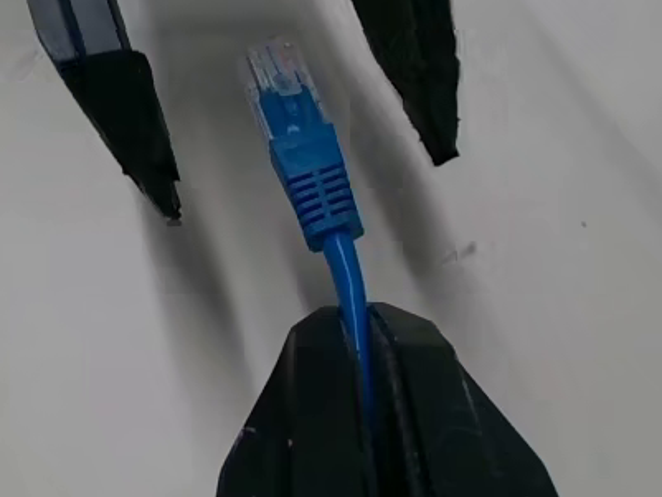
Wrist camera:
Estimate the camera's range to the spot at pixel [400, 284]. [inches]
The spot at pixel [400, 284] sits about 7.2 inches away.
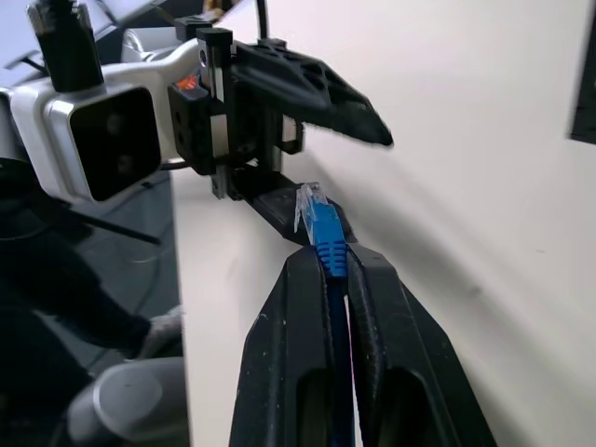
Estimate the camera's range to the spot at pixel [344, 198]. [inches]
The spot at pixel [344, 198] sits about 10.0 inches away.
